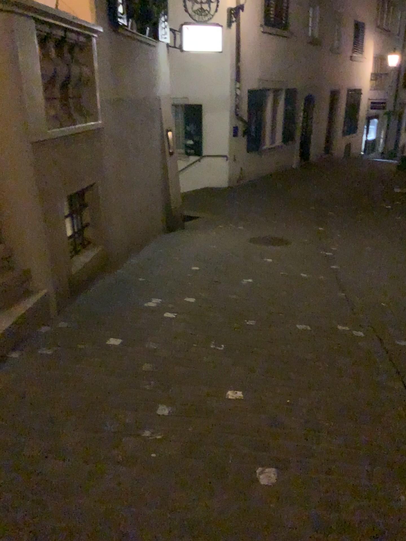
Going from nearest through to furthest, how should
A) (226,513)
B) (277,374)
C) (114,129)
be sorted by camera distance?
(226,513) < (277,374) < (114,129)

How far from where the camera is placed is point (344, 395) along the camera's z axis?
2.68m

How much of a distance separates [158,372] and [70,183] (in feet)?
6.52

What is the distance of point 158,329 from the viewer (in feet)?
11.4

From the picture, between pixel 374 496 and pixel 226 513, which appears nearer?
pixel 226 513

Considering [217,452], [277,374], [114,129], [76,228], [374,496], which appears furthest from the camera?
[114,129]

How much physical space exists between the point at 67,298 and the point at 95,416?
1.85 meters

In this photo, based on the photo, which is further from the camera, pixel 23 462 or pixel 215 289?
pixel 215 289

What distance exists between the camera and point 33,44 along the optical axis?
316 centimetres

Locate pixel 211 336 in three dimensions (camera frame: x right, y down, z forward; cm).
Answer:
(7, 55, 343)

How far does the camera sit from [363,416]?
97.3 inches

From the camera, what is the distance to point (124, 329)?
345 centimetres

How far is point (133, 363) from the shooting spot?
116 inches

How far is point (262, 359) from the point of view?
310 centimetres

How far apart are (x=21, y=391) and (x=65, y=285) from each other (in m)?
1.49

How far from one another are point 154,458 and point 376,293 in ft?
10.8

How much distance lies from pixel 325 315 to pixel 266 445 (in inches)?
79.8

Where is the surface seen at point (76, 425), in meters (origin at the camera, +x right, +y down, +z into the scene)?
(-0.64, 0.81, 2.27)

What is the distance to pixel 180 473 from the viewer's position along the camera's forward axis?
1.97 metres

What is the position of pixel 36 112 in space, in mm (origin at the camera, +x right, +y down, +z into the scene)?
(-1193, -1096, 3211)

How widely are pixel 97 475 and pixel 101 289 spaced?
8.43 feet

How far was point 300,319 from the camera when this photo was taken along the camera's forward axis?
387 cm

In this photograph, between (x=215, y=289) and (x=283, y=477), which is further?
(x=215, y=289)
